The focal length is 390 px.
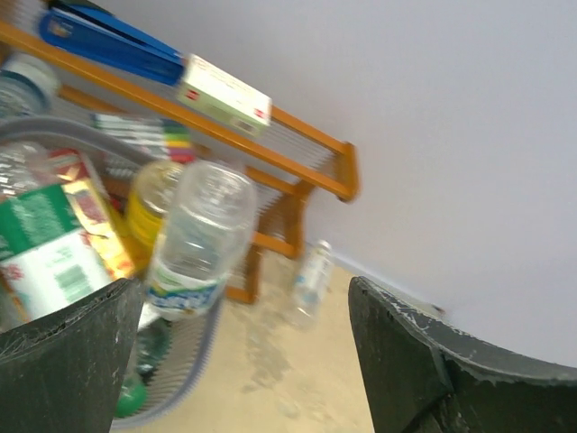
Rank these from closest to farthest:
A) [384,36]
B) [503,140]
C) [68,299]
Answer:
1. [68,299]
2. [384,36]
3. [503,140]

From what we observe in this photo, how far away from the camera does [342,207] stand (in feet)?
2.617

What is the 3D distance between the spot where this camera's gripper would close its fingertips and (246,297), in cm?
58.9

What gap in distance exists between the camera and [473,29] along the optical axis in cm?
50.1

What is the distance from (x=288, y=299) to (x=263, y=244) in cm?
22.7

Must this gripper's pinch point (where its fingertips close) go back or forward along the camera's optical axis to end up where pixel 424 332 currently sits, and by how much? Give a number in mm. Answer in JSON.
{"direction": "back", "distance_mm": 56}

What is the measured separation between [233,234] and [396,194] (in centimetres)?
54.7

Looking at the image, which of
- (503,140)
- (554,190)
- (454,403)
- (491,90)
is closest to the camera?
(454,403)

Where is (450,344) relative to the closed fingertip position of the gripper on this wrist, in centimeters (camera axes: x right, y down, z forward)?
(5.2, 0.2, -6.3)

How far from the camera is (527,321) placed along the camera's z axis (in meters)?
0.946

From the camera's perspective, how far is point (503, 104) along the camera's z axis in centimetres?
58.0

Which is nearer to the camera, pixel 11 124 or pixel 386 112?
pixel 11 124

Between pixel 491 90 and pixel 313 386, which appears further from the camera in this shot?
pixel 313 386

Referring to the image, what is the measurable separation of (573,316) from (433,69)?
679mm

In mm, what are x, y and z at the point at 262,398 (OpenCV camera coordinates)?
(-46, 316, 668)

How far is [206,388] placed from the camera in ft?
2.018

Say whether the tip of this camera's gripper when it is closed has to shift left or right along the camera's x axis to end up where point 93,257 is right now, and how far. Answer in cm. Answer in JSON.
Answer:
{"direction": "left", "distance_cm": 13.1}

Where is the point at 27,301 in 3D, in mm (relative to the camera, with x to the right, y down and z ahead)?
(-184, 60, 259)

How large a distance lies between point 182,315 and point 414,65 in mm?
447

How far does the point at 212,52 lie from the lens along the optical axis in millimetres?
549

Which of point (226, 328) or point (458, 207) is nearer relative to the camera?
point (226, 328)

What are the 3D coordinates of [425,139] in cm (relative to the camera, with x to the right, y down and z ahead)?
(21.9, -12.4, 64.2)

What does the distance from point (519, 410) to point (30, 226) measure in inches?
11.41

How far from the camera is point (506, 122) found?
604 millimetres

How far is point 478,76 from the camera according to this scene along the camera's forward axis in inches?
21.62

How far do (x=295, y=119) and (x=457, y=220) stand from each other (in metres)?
0.424

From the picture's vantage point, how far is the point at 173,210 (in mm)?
259
